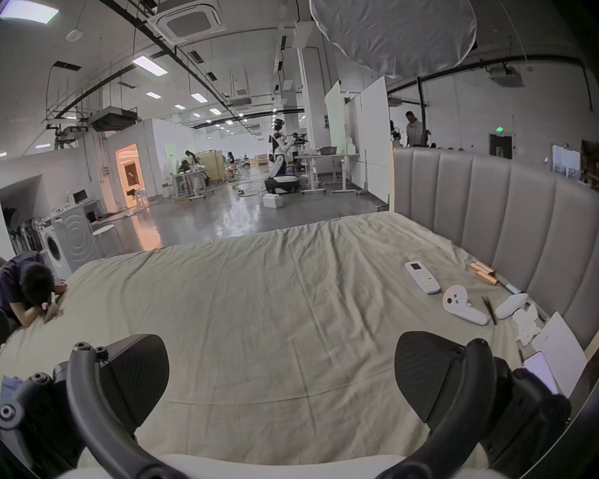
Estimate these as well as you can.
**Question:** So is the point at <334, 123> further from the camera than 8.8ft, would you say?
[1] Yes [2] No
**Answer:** 1

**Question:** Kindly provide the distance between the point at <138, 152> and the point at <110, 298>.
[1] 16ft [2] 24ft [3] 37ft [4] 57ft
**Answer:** 2

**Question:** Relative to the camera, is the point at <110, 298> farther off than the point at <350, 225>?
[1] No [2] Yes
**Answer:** 1

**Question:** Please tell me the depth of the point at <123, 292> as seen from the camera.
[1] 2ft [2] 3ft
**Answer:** 1

